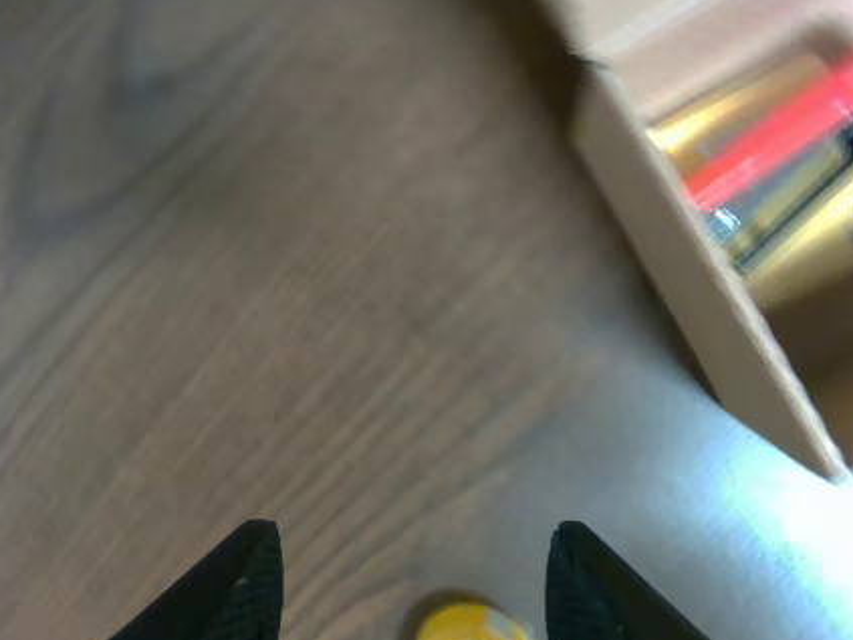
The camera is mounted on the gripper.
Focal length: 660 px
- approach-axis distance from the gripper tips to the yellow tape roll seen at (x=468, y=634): 4.8 in
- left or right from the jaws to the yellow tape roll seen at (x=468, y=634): Right
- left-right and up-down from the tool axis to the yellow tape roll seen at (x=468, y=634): Right by 1.1 in, then down by 6.8 in
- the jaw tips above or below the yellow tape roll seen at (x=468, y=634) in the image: Above
